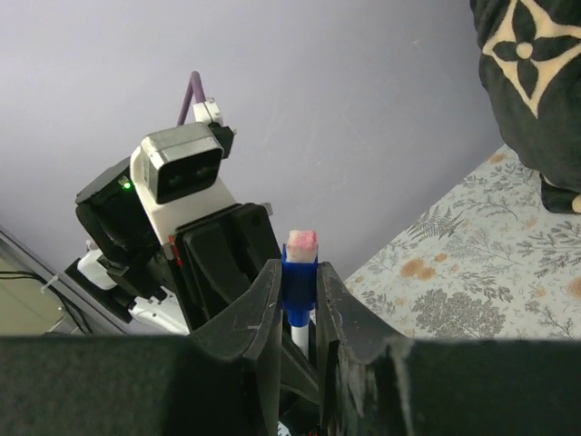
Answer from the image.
i need the depth for the point at [272, 105]
74.5 cm.
how far between the point at [457, 113] and the point at [272, 105]
38.9 cm.
Work out whether the point at [456, 304] or the point at [159, 139] is the more distant one.
The point at [456, 304].
Is the point at [253, 50] more than 30 cm from where the picture was taken? (yes/no)
Yes.
